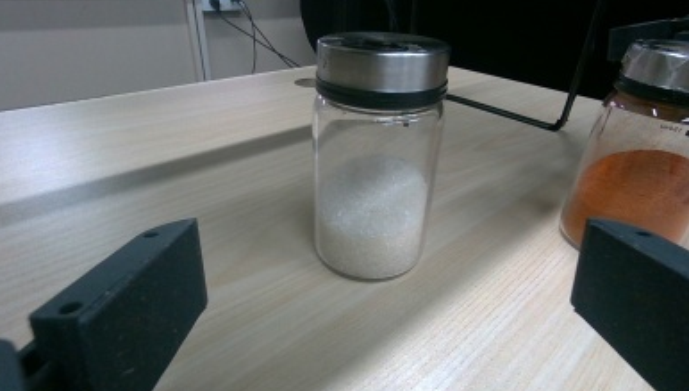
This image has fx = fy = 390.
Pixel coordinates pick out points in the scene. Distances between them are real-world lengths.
Measured point to point, the point at (166, 40) and the point at (156, 197) are 141.0 centimeters apart.
The depth at the point at (166, 40) is 146.1 centimeters.
In the depth comparison of the point at (238, 311) and the point at (591, 186), the closer one is the point at (238, 311).
The camera sees the point at (527, 97) at a depth of 54.0 centimeters.
Measured from the camera, the point at (197, 338) is 17.5 centimeters away.
